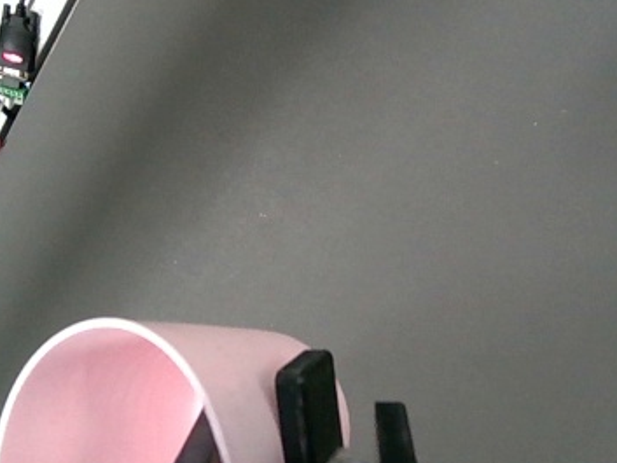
sensor-to-wall at <245, 439> distance:
6.7 inches.
sensor-to-point at <179, 355> distance:
7.2 inches.
sensor-to-point at <138, 67> distance:
23.4 inches.
sensor-to-point at <467, 392> distance:
23.5 inches.
